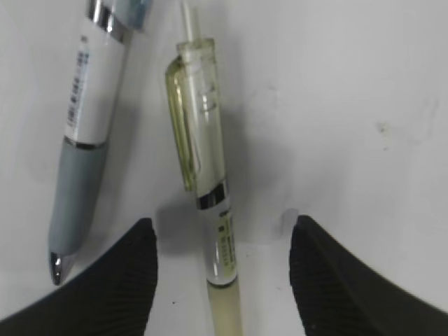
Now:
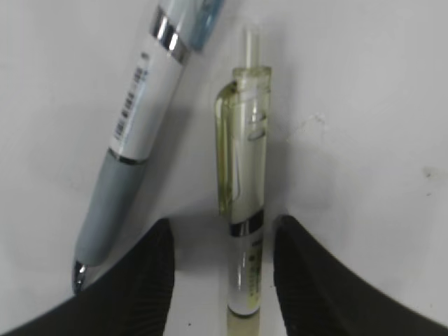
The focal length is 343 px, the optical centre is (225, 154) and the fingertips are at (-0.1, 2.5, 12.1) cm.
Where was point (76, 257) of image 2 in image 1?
[50, 249]
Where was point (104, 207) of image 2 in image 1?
[70, 195]
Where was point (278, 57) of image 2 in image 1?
[220, 30]
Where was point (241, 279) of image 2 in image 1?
[217, 253]
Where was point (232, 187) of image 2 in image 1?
[193, 161]
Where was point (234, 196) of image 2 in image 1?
[196, 169]
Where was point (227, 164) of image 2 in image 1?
[185, 141]
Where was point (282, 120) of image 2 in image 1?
[233, 91]
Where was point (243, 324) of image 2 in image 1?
[223, 293]
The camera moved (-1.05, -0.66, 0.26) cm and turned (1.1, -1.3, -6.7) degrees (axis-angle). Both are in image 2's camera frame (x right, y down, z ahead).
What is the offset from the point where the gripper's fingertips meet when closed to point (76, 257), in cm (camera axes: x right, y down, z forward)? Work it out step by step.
Match in image 1: (50, 249)
Lens distortion: small
Without the rotation = (50, 249) rotated by (-1.1, 1.3, 6.7) degrees = (49, 234)
Parallax in x = 49 - 76 = -27 px
Pixels from centre = 49 - 225 = -176 px
Depth = (focal length · move right - pixels from centre · move ahead) / parallax = (343 · (-1.05) - (-176) · 0.26) / (-27) = (-360.15 - (-45.76)) / (-27) = -314.39 / (-27) = 11.6 cm
Right of the camera = (x - centre x) · depth / focal length = (76 - 225) · 11.6 / 343 = -5.0 cm
Down from the camera = (y - centre y) · depth / focal length = (257 - 154) · 11.6 / 343 = 3.5 cm
From the fingertips = (right, down, depth) - fingertips = (-5.0, 3.5, 11.6) - (-0.1, 2.5, 12.1) = (-4.9, 1.0, -0.5) cm
Between the fingers? maybe
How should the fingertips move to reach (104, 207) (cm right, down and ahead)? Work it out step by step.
Match in image 1: (70, 195)
Lens distortion: small
Without the rotation = (70, 195) rotated by (-1.1, 1.3, 6.7) degrees = (75, 183)
Parallax in x = 75 - 104 = -29 px
Pixels from centre = 75 - 225 = -150 px
Depth = (focal length · move right - pixels from centre · move ahead) / parallax = (343 · (-1.05) - (-150) · 0.26) / (-29) = (-360.15 - (-39)) / (-29) = -321.15 / (-29) = 11.1 cm
Right of the camera = (x - centre x) · depth / focal length = (104 - 225) · 11.1 / 343 = -3.9 cm
Down from the camera = (y - centre y) · depth / focal length = (207 - 154) · 11.1 / 343 = 1.7 cm
From the fingertips = (right, down, depth) - fingertips = (-3.9, 1.7, 11.1) - (-0.1, 2.5, 12.1) = (-3.8, -0.8, -1.0) cm
Between the fingers? maybe
